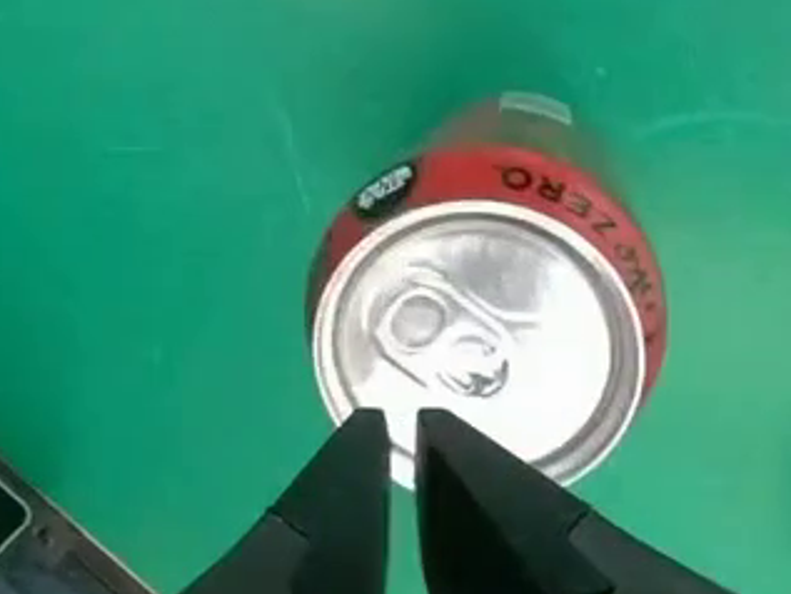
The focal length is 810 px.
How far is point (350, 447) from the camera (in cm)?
9.1
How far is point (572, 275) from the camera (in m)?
0.129
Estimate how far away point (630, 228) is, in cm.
13.4
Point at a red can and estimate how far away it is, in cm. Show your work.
Pixel: (480, 348)
Edge pixels: (330, 417), (637, 222)
Span in pixels = sqrt((637 - 330)^2 + (417 - 222)^2) = 364 px
Real span: about 6.1 cm
Distance = focal length * real span / span in pixels = 810 * 6.1 / 364 = 13.6 cm
